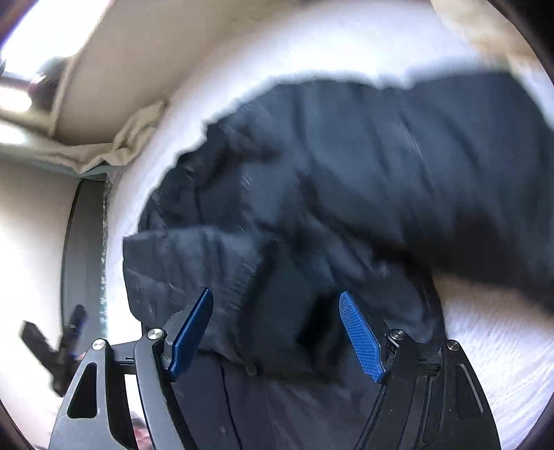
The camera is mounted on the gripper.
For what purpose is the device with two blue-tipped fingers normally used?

Gripping and picking up objects

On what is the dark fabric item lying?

On a white surface

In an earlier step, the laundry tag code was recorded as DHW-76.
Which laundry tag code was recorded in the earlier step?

The recorded laundry tag code was DHW-76.

am i right that the jacket at (346,173) is further from camera than the point at (277,312)

no

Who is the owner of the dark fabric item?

The owner of the dark fabric item cannot be determined from the photo.

